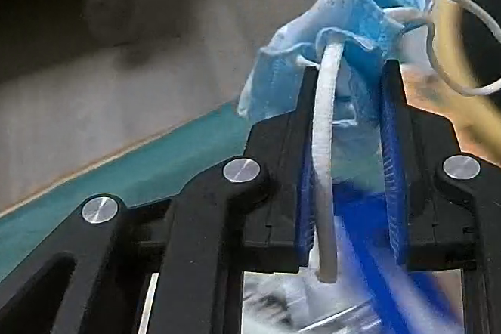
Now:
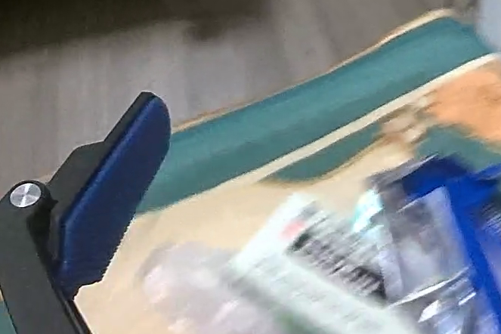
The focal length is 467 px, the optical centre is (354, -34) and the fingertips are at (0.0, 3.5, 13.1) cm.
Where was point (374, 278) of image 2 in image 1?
[282, 306]
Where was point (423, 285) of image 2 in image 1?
[328, 312]
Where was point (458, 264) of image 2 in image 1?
[360, 291]
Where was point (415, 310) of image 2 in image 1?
out of view
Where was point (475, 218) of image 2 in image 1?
[377, 242]
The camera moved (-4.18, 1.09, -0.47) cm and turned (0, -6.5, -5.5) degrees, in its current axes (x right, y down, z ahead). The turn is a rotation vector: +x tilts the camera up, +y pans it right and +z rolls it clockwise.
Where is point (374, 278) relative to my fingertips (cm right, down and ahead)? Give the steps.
Match in image 1: (282, 306)
Lens distortion: too large to triangulate
Estimated depth ≈ 20.0 cm
Right of the camera ≈ 1.0 cm
Down from the camera ≈ 16.0 cm
From the fingertips = (right, down, depth) − fingertips = (1.0, 16.0, 20.0) − (0.0, 3.5, 13.1) = (1.0, 12.5, 6.9) cm
Would closing now pinch that exact spot? no
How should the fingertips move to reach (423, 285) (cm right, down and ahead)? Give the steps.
Match in image 1: (328, 312)
Lens distortion: too large to triangulate
Estimated depth ≈ 18.5 cm
Right of the camera ≈ 3.3 cm
Down from the camera ≈ 15.4 cm
From the fingertips = (right, down, depth) − fingertips = (3.3, 15.4, 18.5) − (0.0, 3.5, 13.1) = (3.3, 11.9, 5.4) cm
Would closing now pinch that exact spot? no
